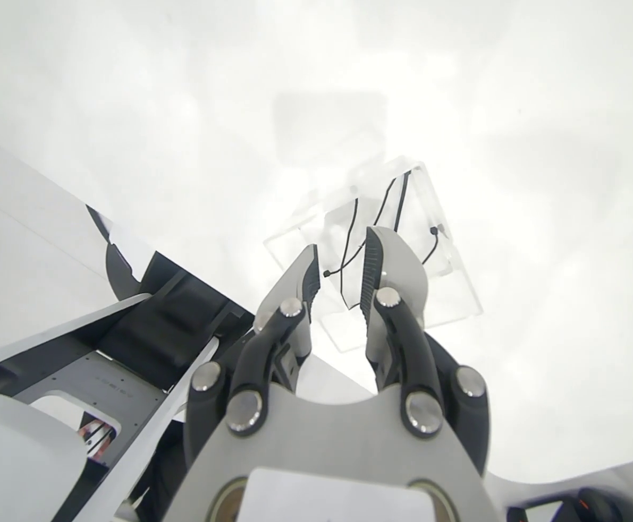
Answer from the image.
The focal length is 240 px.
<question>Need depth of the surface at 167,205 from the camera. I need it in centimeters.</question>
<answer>Close to 19 cm.</answer>
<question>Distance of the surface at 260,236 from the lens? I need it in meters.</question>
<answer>That's 0.19 m.</answer>
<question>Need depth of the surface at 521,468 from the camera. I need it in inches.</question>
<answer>Looks like 10 in.</answer>
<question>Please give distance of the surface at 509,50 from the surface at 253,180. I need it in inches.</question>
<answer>Around 6 in, point to point.</answer>
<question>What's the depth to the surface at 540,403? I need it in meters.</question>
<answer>I'd say 0.20 m.</answer>
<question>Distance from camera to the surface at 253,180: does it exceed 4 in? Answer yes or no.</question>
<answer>yes</answer>
